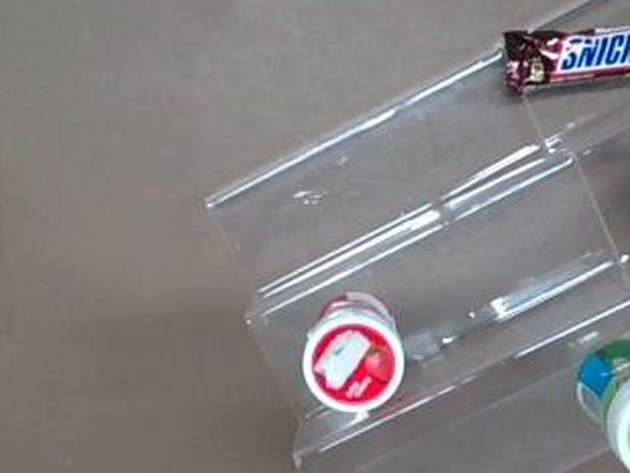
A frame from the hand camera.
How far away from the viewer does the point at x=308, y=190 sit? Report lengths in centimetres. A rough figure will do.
56 centimetres
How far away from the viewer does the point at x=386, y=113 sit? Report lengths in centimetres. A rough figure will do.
55 centimetres
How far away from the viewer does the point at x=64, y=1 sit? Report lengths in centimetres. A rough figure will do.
56 centimetres
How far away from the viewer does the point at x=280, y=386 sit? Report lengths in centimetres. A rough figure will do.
58 centimetres
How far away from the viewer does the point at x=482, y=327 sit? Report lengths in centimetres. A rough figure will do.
56 centimetres
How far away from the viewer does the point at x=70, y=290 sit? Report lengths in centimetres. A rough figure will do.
58 centimetres
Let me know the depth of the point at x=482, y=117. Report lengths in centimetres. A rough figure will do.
54 centimetres
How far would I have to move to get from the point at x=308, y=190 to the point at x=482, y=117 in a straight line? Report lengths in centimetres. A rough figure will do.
13 centimetres
